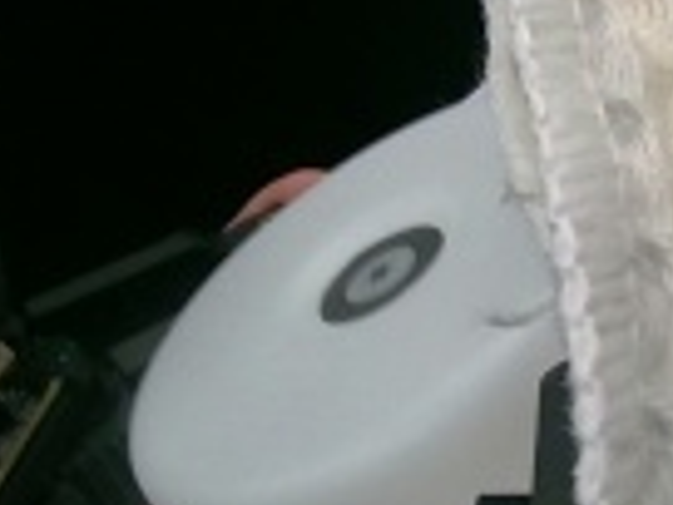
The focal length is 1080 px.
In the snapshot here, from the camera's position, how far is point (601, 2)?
0.266 ft

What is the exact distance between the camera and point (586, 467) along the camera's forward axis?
7.1 centimetres

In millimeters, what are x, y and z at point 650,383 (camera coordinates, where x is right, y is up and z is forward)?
(22, -9, 73)

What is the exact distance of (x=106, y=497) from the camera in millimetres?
203

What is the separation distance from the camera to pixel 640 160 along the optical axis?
0.254 feet

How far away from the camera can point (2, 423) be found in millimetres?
200

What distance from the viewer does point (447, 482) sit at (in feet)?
0.41

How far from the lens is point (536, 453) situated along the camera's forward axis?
88 millimetres

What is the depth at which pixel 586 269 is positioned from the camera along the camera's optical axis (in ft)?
0.24

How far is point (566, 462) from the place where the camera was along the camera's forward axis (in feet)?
0.28
